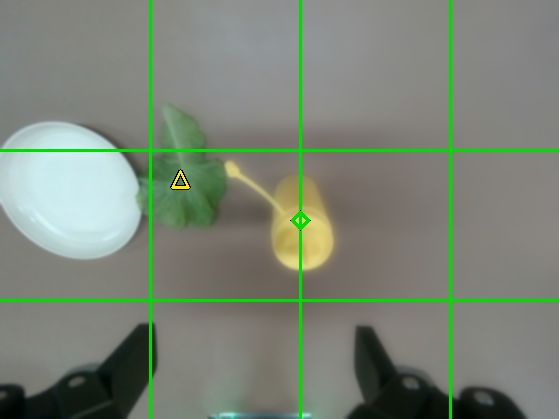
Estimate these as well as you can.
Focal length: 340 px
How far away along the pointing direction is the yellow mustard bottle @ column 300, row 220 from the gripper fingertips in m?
Approximately 0.172 meters
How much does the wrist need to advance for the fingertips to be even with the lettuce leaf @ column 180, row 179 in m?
Approximately 0.313 meters
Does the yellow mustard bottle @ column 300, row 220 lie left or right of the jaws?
Right
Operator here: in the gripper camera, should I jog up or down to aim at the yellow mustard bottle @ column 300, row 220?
Up
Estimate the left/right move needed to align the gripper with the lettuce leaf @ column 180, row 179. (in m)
0.126 meters to the left
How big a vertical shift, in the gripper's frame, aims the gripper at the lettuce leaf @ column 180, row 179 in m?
0.068 meters up
